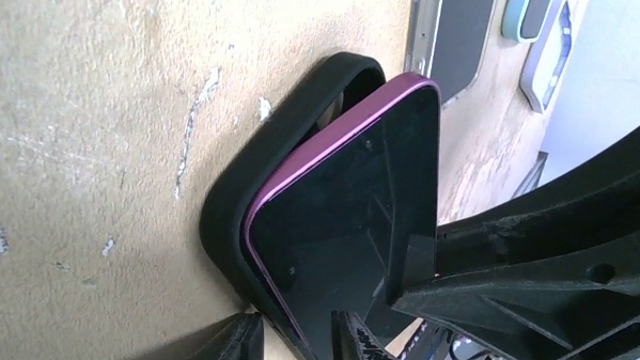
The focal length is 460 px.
Follow the gripper's pointing line: does it get within 5 centimetres of the purple phone?
Yes.
If the gripper moves 8 centimetres in the direction it points, is it still short of the black phone case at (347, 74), or not?
No.
How far forward until the jaws are level with the purple phone in centimetres? Roughly is fine.
Roughly 2 centimetres.
Is the target, the black phone case, left or right of where the fingers are?
Right.
